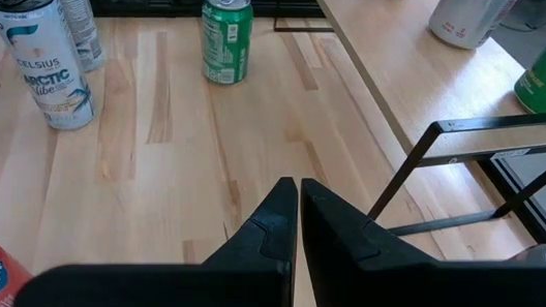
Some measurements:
<question>Estimate the distance from the camera to the spot at x=242, y=48.</question>
<answer>Close to 43.9 centimeters.</answer>
<question>Is the camera more than 50 centimeters away from the spot at x=24, y=233? (yes/no)</question>
<answer>No.</answer>
<question>What's the range from the camera to the spot at x=344, y=251?</question>
<answer>6.3 centimeters or so.</answer>
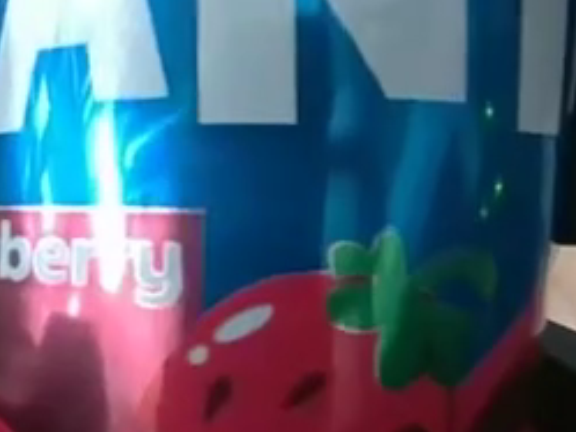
<question>Estimate the distance from the camera to the spot at x=220, y=257.</question>
<answer>Close to 6.2 centimeters.</answer>
<question>Is the camera more than 5 centimeters away from the spot at x=470, y=280? (yes/no)</question>
<answer>Yes.</answer>
<question>What's the range from the camera to the spot at x=204, y=282?</question>
<answer>6.2 centimeters or so.</answer>
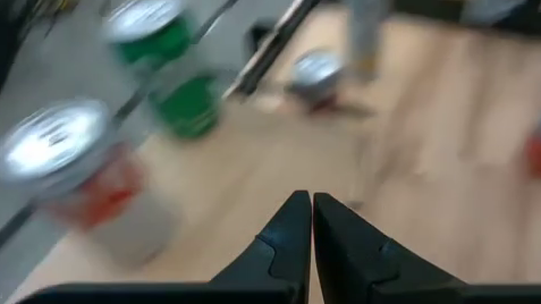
<question>Estimate the distance from the camera to the spot at x=35, y=26.</question>
<answer>Close to 236.8 centimeters.</answer>
<question>Is the camera more than 100 centimeters away from the spot at x=416, y=32? (yes/no)</question>
<answer>No.</answer>
<question>What's the range from the camera to the spot at x=6, y=75?</question>
<answer>207.4 centimeters or so.</answer>
